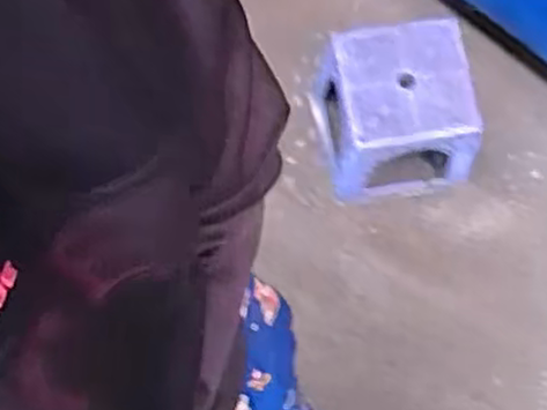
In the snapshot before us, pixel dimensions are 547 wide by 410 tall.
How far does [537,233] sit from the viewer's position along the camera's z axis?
1491mm

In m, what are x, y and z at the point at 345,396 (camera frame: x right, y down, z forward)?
(0.127, 0.339, 1.400)

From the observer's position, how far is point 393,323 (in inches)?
55.88

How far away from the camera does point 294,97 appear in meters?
1.547

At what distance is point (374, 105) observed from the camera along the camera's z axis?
1335 millimetres

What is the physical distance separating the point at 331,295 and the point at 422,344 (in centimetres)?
18.3

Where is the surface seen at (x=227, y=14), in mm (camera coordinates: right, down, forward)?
(-16, -67, 294)

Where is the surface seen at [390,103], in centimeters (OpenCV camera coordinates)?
(19.2, -16.5, 133.4)

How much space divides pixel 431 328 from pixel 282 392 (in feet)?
2.761

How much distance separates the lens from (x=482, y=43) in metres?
1.553

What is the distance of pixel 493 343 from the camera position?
141.0 centimetres

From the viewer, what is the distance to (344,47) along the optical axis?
4.443 ft

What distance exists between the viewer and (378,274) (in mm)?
1450

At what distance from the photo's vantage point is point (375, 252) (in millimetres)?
1468
